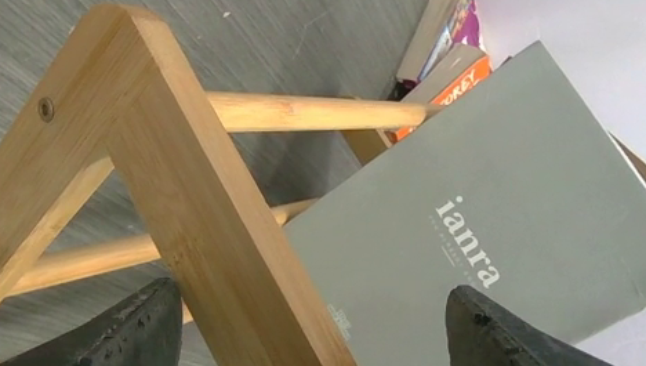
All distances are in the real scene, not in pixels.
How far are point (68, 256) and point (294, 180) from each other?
9.45 inches

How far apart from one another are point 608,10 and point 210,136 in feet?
1.840

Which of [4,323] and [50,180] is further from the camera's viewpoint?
[4,323]

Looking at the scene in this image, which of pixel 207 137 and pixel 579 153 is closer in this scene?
pixel 207 137

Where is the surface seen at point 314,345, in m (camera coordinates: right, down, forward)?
(-0.002, 0.033, 0.120)

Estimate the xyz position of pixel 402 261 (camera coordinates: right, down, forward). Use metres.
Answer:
(0.051, 0.051, 0.382)

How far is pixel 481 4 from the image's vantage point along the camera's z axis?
25.57 inches

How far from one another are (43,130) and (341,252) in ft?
0.863

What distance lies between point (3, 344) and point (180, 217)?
0.219 m

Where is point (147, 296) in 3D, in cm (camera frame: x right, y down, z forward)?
(-3.7, 2.4, 12.4)

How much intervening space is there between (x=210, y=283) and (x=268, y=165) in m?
0.323

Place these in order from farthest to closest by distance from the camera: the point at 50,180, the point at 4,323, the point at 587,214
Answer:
the point at 587,214
the point at 4,323
the point at 50,180

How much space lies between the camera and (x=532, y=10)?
0.626m

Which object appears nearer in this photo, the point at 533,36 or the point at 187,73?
the point at 187,73

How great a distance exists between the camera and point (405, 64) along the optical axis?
1.976 ft

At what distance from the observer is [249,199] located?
0.133 m

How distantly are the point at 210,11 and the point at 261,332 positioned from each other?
0.289 metres

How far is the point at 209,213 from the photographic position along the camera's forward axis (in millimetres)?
134

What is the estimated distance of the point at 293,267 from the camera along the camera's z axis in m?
0.129

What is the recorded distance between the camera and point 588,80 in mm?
688

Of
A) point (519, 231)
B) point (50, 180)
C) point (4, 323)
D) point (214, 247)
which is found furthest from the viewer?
point (519, 231)

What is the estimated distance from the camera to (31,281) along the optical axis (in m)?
0.255

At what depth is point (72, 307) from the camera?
0.330m
